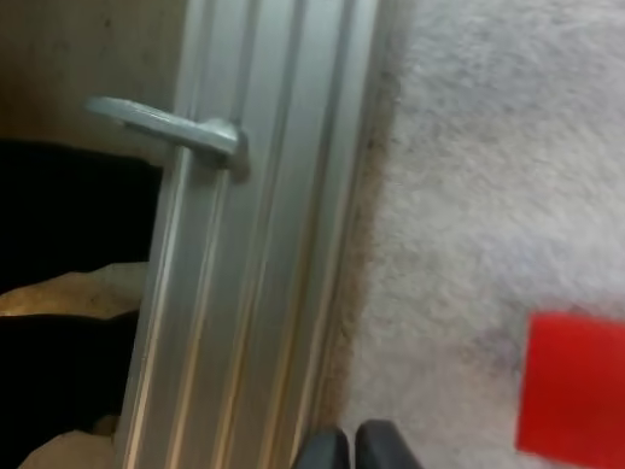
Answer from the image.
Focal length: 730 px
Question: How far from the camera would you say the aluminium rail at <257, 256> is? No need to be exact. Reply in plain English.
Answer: Its depth is about 272 millimetres.

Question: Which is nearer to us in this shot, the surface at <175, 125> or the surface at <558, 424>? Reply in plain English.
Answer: The surface at <558, 424> is closer to the camera.

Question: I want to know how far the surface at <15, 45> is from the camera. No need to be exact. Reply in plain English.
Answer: I'd say 1245 millimetres.

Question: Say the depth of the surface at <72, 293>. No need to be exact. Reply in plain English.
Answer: About 1058 millimetres.

